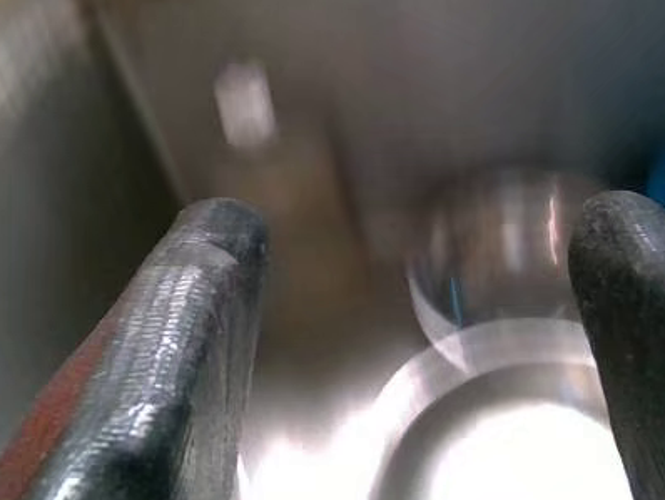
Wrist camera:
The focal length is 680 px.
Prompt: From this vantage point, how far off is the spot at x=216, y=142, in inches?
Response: ~16.3 inches

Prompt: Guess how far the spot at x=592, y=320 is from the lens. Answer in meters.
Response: ~0.091 meters

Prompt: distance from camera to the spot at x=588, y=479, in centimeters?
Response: ~32.5 centimeters

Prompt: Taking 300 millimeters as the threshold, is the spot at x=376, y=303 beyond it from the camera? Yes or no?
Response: Yes

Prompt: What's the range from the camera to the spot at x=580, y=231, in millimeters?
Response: ~94 millimeters

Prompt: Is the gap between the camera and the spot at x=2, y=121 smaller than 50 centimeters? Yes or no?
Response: Yes

